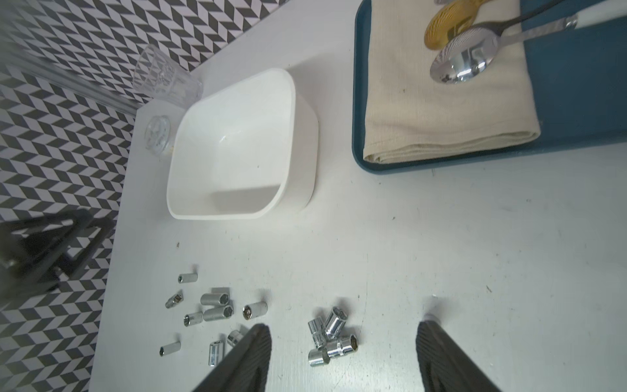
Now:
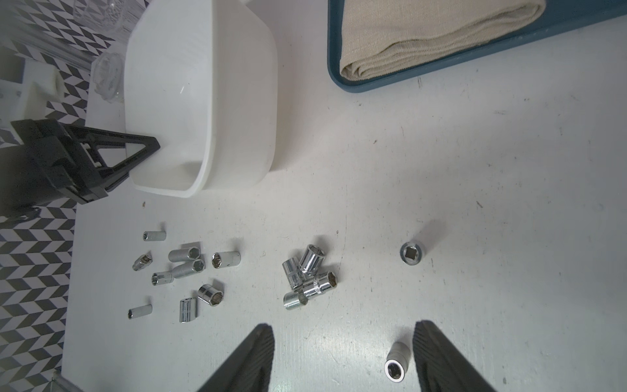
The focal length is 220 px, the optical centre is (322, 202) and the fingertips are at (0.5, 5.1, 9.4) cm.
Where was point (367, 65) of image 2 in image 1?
[387, 156]
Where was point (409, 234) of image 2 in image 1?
[425, 307]
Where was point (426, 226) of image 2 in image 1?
[441, 302]
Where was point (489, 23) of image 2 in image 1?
[492, 138]
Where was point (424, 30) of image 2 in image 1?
[438, 136]
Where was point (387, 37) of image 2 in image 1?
[406, 138]
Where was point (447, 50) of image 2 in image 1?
[457, 152]
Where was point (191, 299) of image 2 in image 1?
[219, 343]
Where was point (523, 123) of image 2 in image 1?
[527, 222]
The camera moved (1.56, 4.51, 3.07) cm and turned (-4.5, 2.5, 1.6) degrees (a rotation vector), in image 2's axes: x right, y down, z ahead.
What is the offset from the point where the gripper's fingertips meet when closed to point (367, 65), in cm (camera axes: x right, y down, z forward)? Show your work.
Same point in image 1: (387, 156)
Lens distortion: small, but non-square pixels can throw off triangulation
Depth ~ 18.7 cm
Right of the camera ~ 3.8 cm
Down from the camera ~ -10.9 cm
Offset = (right, down, depth) - fingertips = (3.8, -10.9, 18.7) - (0.5, 5.1, 9.4) = (3.3, -16.0, 9.3) cm
Between the fingers? no
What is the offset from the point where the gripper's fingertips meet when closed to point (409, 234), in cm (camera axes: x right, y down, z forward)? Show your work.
Same point in image 1: (425, 307)
Lens distortion: small, but non-square pixels can throw off triangulation
Depth ~ 17.1 cm
Right of the camera ~ 6.8 cm
Down from the camera ~ 2.3 cm
Offset = (right, down, depth) - fingertips = (6.8, 2.3, 17.1) - (0.5, 5.1, 9.4) = (6.3, -2.8, 7.7) cm
Between the fingers? no
